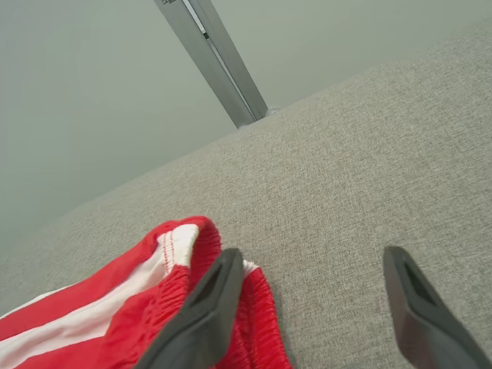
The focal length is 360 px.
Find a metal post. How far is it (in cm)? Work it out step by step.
Location: (207, 43)
Edges: (187, 51), (224, 27)
Span in pixels = sqrt((224 - 187)^2 + (51 - 27)^2) = 44 px
Real span: about 6.7 cm
Depth = focal length * real span / span in pixels = 360 * 6.7 / 44 = 54.8 cm
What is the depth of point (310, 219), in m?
0.203
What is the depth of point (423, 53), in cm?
29.1
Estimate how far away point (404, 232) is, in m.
0.172
